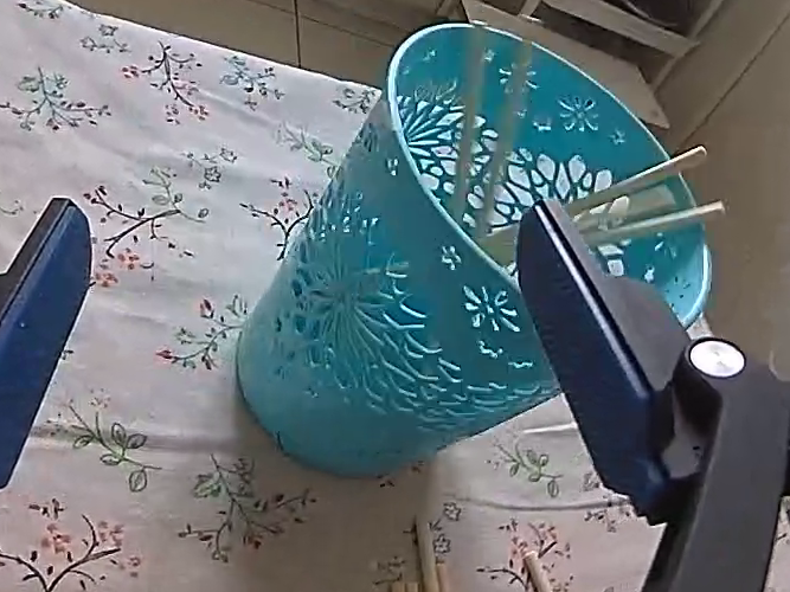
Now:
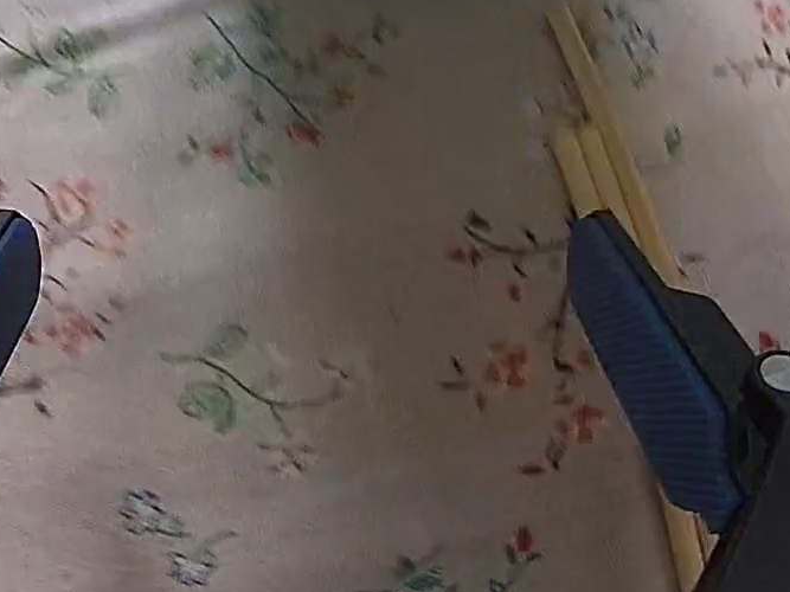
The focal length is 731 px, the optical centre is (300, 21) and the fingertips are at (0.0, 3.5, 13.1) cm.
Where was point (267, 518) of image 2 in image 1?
out of view
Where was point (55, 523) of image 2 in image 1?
out of view
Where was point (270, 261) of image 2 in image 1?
out of view
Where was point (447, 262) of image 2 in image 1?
out of view
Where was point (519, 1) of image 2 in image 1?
[385, 505]
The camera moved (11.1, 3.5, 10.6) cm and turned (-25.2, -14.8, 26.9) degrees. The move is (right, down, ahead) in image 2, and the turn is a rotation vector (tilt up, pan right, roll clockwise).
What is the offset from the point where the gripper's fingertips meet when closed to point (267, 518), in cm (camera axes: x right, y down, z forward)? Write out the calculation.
In image 1: out of view, so can't triangulate
Depth by eye ≈ 11.8 cm
Right of the camera ≈ -0.6 cm
Down from the camera ≈ 9.7 cm
From the fingertips = (right, down, depth) - fingertips = (-0.6, 9.7, 11.8) - (0.0, 3.5, 13.1) = (-0.6, 6.2, -1.3) cm
Between the fingers? no
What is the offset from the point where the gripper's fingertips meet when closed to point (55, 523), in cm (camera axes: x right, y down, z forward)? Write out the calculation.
In image 1: out of view, so can't triangulate
Depth by eye ≈ 11.7 cm
Right of the camera ≈ -5.0 cm
Down from the camera ≈ 10.3 cm
From the fingertips = (right, down, depth) - fingertips = (-5.0, 10.3, 11.7) - (0.0, 3.5, 13.1) = (-5.0, 6.8, -1.4) cm
Between the fingers? no
